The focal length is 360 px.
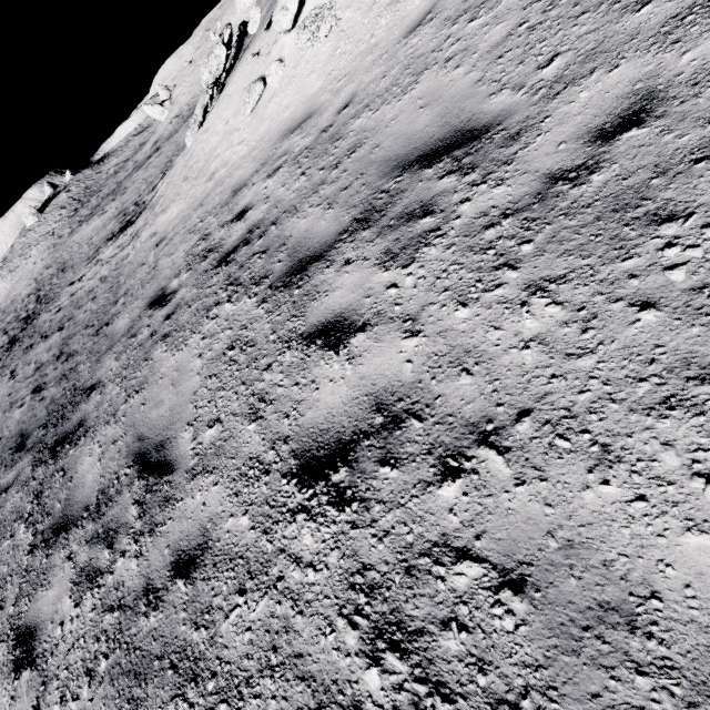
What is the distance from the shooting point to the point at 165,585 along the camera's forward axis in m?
2.62

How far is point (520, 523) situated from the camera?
1.52 metres

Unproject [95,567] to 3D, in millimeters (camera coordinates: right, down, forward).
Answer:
(-2397, 1966, 3285)

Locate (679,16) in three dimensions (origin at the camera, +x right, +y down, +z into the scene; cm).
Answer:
(205, -214, 224)

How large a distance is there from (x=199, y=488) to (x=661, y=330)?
3.23m

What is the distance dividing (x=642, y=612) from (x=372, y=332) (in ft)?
6.40

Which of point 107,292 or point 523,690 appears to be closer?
point 523,690

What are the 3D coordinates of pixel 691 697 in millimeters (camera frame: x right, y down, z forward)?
(1009, 1025, 1063)

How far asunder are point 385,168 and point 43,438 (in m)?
7.41

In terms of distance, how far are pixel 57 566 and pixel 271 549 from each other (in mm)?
3157

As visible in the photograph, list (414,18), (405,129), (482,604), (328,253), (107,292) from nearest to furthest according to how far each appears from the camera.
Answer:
(482,604), (328,253), (405,129), (414,18), (107,292)

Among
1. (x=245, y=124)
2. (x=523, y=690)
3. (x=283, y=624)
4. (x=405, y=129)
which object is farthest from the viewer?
(x=245, y=124)

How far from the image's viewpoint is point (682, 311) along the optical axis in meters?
1.54

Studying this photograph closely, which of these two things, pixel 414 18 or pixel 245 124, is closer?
pixel 414 18

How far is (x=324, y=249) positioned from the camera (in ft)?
11.8

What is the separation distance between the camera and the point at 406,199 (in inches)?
124

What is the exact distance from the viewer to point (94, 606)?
300 cm

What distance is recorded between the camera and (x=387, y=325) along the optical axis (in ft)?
8.38

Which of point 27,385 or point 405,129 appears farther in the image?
point 27,385

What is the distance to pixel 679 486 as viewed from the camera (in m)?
1.29

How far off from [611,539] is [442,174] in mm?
2797

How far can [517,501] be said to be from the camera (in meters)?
1.57

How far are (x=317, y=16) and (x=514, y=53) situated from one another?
17.5ft
